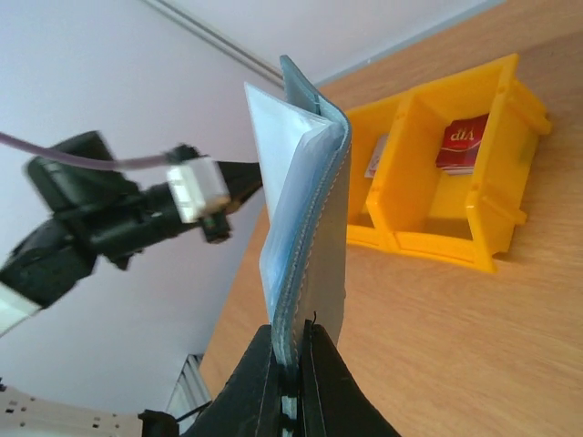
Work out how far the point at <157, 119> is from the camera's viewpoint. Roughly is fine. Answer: 80cm
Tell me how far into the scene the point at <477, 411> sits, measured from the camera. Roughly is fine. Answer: 29cm
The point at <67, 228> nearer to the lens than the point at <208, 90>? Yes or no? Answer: yes
